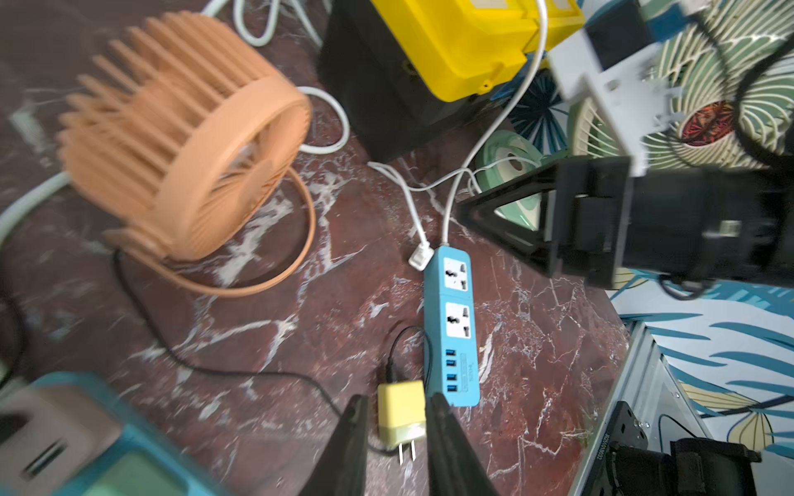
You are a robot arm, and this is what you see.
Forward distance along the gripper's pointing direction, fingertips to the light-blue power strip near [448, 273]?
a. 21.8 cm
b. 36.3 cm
a.
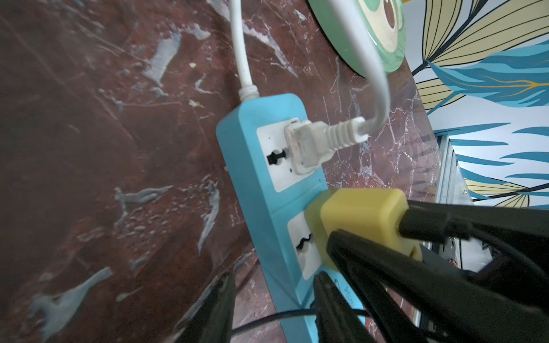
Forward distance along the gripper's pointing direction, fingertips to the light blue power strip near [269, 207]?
1.8 cm
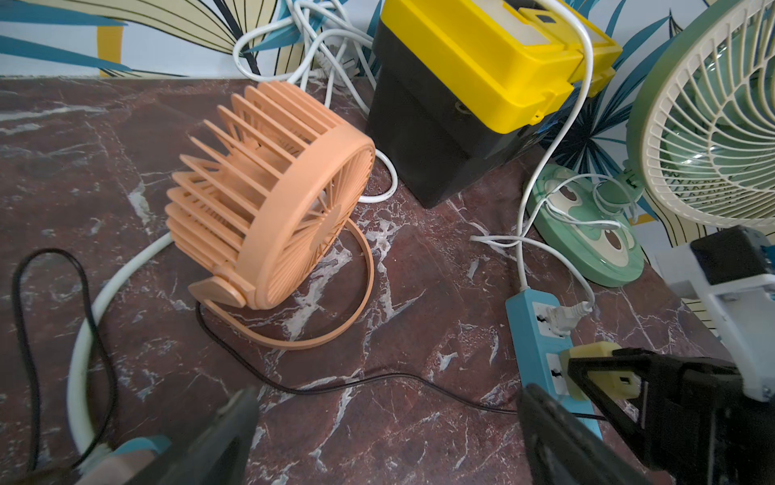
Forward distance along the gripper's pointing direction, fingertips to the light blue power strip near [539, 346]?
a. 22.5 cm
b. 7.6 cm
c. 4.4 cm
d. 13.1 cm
d.
